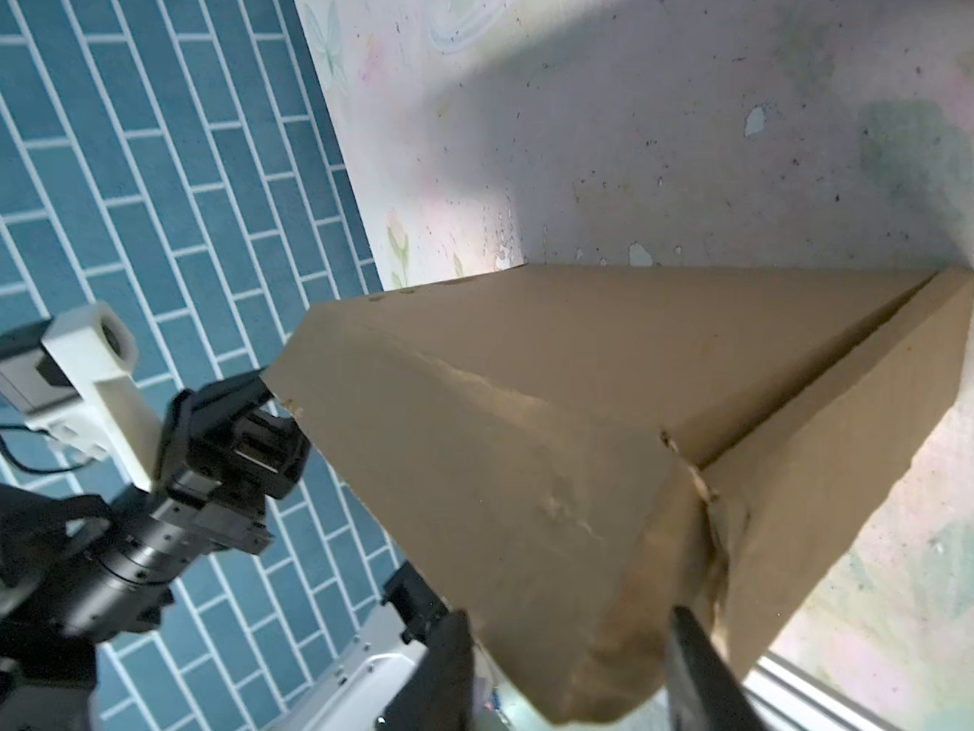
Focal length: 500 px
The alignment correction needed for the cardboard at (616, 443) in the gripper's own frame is twelve millimetres right and twenty-seven millimetres up.
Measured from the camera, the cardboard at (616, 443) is one hundred millimetres away.
